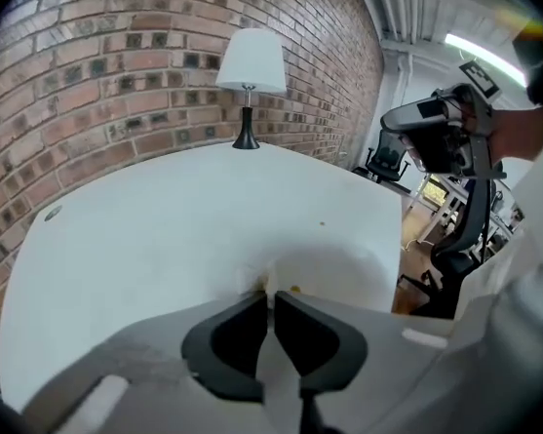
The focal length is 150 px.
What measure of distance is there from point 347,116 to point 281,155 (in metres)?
1.457

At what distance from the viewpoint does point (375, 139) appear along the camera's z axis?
244.1 centimetres

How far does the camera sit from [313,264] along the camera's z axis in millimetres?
148

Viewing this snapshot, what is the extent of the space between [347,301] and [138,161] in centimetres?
56.8

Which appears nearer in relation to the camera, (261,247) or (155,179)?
(261,247)

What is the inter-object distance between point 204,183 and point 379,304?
312 mm

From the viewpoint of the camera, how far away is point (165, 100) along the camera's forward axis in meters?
0.302

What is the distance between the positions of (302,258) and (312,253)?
1.5 centimetres

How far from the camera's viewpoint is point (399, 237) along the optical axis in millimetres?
197

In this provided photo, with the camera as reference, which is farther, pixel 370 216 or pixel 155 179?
pixel 155 179

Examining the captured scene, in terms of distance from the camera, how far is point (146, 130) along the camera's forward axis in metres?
0.308

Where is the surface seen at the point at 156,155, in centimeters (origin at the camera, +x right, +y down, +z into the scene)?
(-35.6, -19.4, 36.7)

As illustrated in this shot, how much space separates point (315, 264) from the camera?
0.148m

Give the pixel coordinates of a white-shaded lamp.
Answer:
(250, 61)

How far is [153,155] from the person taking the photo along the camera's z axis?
0.360m

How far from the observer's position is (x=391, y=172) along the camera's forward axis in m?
1.917

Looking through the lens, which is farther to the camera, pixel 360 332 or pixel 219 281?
pixel 219 281

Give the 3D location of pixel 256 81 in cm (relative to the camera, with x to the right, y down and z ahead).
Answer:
(-3.4, -34.5, 29.6)
